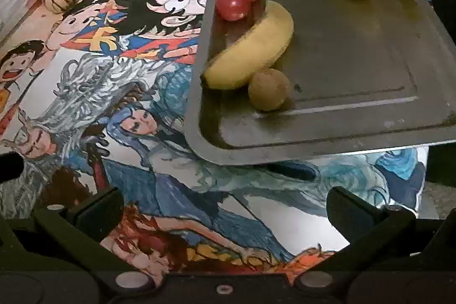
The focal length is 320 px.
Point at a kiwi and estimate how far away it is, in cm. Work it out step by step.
Position in the image: (269, 89)
Opposite edges: (249, 97), (290, 82)
Size in pixels = sqrt((290 - 249)^2 + (97 - 82)^2) = 44 px
Real size: about 2.9 cm
Depth = focal length * real size / size in pixels = 320 * 2.9 / 44 = 21.1 cm
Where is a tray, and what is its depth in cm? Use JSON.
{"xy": [432, 59], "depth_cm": 20.0}
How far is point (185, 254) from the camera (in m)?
0.163
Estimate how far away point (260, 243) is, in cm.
16.3
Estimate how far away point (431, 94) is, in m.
0.185
